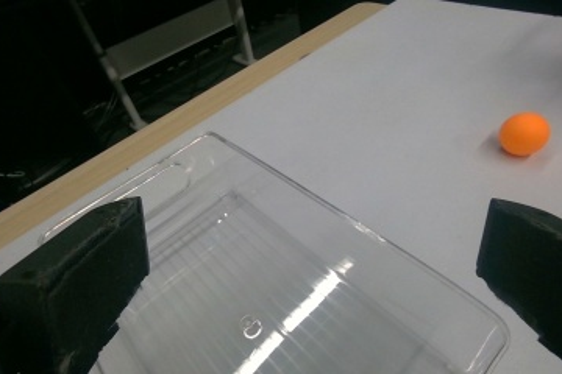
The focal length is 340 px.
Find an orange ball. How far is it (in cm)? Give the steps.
Position in the image: (525, 131)
Edges: (515, 114), (534, 152)
Span in the image = √((534 - 515)² + (152 - 114)²) = 42 px
Physical span ≈ 3.9 cm
Distance from the camera = focal length × physical span / span in the image = 340 × 3.9 / 42 = 31.6 cm
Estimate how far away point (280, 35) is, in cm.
224.5
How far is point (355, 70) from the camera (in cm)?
48.6
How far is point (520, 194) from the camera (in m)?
0.302
